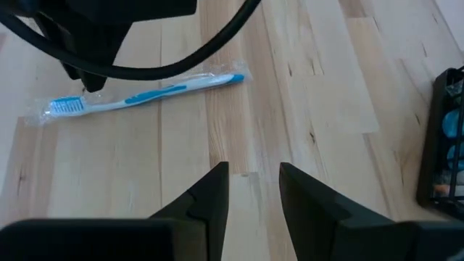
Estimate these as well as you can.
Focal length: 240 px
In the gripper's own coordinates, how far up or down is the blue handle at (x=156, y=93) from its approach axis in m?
Looks like 0.009 m up.

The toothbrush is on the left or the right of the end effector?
Confirmed: left.

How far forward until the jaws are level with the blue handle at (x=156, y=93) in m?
0.134 m ahead.

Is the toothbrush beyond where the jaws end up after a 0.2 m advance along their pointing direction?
nope

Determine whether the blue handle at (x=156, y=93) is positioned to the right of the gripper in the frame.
nope

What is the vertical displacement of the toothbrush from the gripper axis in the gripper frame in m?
Jog 0.002 m up.

